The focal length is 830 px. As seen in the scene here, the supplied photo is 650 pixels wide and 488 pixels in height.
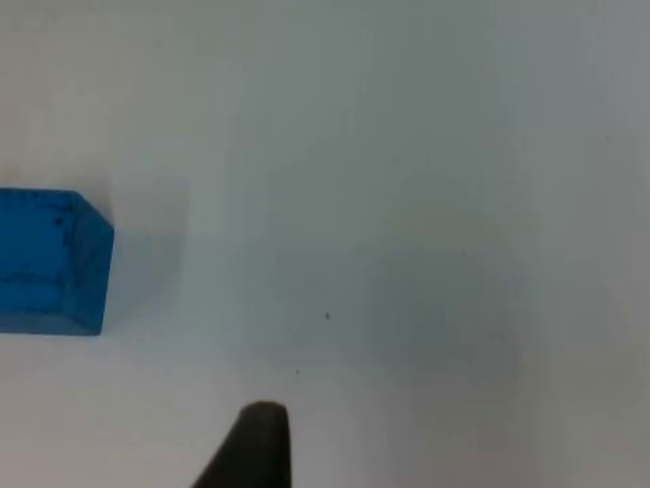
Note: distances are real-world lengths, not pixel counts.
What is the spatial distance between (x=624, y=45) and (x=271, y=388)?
230 millimetres

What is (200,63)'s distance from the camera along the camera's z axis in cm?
40.0

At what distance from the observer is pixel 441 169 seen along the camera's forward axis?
378 mm

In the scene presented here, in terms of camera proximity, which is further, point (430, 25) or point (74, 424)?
point (430, 25)

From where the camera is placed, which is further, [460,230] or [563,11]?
[563,11]

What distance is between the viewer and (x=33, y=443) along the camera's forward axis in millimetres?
347

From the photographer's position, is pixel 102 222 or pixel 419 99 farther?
pixel 419 99

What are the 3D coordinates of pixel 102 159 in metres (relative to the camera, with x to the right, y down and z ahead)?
(-0.103, -0.039, 0.387)

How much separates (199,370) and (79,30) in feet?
0.594

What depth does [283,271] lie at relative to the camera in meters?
0.366

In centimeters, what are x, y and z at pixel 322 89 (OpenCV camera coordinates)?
(-0.1, -7.4, 39.4)

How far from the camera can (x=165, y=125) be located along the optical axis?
0.391 metres

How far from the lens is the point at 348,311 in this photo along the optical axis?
1.179ft

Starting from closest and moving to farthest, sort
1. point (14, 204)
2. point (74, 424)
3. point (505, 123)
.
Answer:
point (14, 204) < point (74, 424) < point (505, 123)

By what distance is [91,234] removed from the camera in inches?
13.62

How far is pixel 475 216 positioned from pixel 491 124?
4.7 centimetres

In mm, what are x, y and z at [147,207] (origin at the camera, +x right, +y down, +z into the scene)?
(-81, -17, 378)

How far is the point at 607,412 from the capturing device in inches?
13.47

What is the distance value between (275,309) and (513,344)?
10.3 centimetres

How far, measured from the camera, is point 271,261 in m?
0.368

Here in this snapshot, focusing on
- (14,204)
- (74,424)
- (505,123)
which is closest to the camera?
(14,204)

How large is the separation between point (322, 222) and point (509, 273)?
85mm

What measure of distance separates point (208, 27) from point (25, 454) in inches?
8.39
